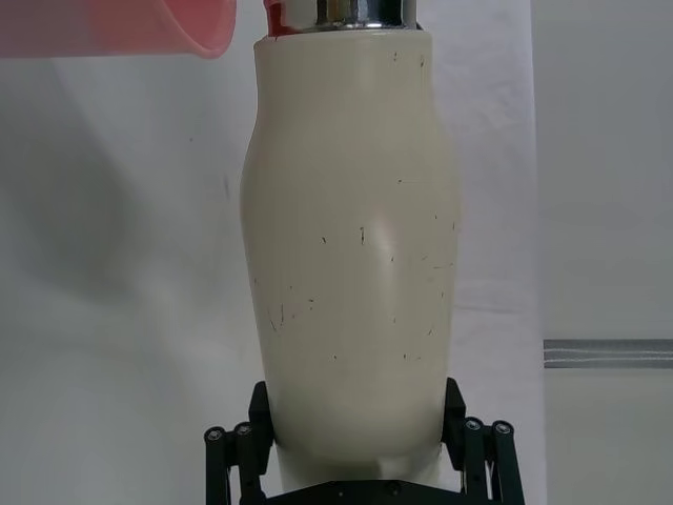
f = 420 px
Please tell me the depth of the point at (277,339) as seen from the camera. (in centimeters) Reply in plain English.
The camera sees the point at (277,339) at a depth of 12.6 cm.
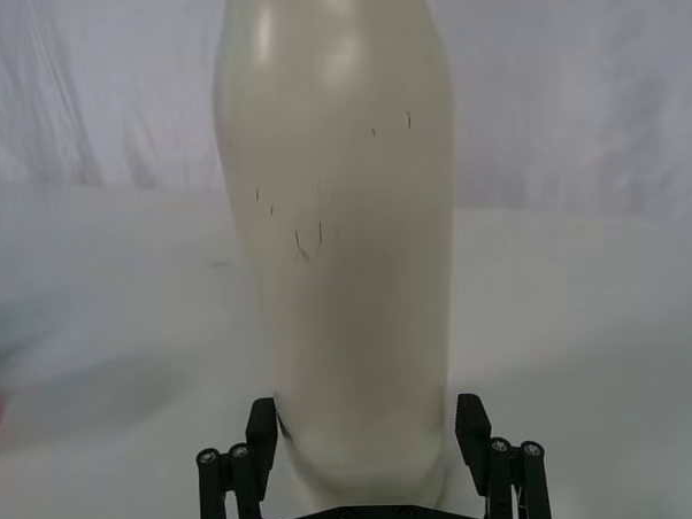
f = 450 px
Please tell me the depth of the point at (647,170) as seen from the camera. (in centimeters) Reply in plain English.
The camera sees the point at (647,170) at a depth of 45.1 cm.
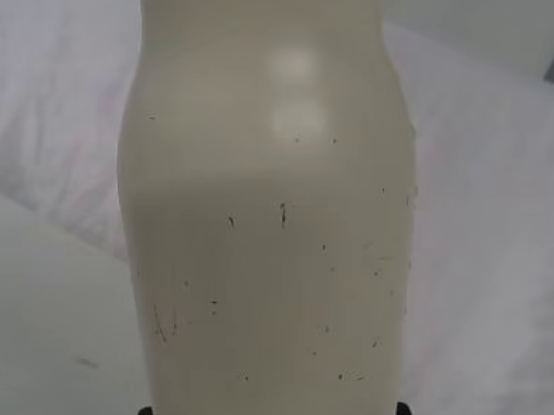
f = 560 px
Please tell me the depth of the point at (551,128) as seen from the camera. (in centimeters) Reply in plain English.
The camera sees the point at (551,128) at a depth of 49.3 cm.
